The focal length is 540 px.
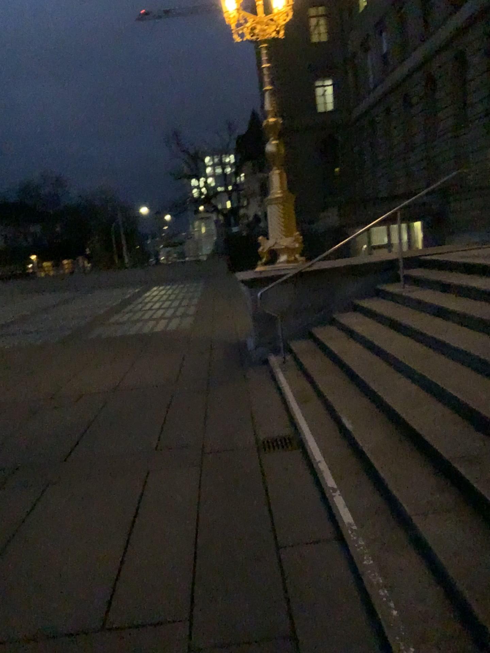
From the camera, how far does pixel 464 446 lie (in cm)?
288

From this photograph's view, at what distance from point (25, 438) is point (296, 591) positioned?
3.10 meters

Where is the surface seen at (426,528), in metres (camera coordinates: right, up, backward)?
(0.82, -0.93, -2.44)

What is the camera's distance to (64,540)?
3.07 meters

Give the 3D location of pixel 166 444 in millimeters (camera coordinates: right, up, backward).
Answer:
(-626, -1000, -4371)

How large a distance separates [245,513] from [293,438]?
1.14 metres

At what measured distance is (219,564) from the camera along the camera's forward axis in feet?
8.99

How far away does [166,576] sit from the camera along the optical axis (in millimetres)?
2672

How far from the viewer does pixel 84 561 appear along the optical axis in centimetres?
286

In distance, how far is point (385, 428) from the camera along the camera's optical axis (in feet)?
11.6

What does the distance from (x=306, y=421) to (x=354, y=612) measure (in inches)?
82.6

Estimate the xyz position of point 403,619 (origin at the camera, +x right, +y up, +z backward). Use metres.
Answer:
(0.60, -1.14, -2.07)

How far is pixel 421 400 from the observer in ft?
11.8

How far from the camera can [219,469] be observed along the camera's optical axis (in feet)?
12.6

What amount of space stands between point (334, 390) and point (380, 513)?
6.23ft

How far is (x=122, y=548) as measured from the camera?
294cm
